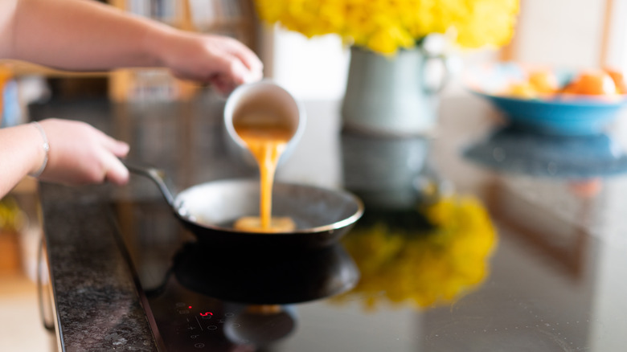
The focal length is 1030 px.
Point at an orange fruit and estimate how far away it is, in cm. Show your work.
Pixel: (592, 83)
Edges: (563, 89), (615, 83)
Size in pixels = √((615 − 563)² + (89 − 83)²) = 52 px
Actual size ≈ 9.5 cm
Distance = focal length × actual size / size in pixels = 1030 × 9.5 / 52 = 188.2 cm
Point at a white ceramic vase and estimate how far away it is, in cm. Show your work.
Pixel: (391, 93)
Edges: (344, 96), (443, 86)
Size in pixels = √((443 − 344)² + (96 − 86)²) = 100 px
Actual size ≈ 17.5 cm
Distance = focal length × actual size / size in pixels = 1030 × 17.5 / 100 = 180.2 cm
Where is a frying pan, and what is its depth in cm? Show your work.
Pixel: (243, 201)
Edges: (129, 170), (356, 220)
Size in pixels = √((356 − 129)² + (220 − 170)²) = 232 px
Actual size ≈ 30.2 cm
Distance = focal length × actual size / size in pixels = 1030 × 30.2 / 232 = 134.1 cm
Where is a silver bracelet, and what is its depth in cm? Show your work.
Pixel: (45, 149)
Edges: (40, 124), (40, 175)
Size in pixels = 175 − 124 = 51 px
Actual size ≈ 5.6 cm
Distance = focal length × actual size / size in pixels = 1030 × 5.6 / 51 = 113.1 cm
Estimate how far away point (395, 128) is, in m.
1.82
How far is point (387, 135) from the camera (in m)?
1.83
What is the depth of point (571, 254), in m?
1.28
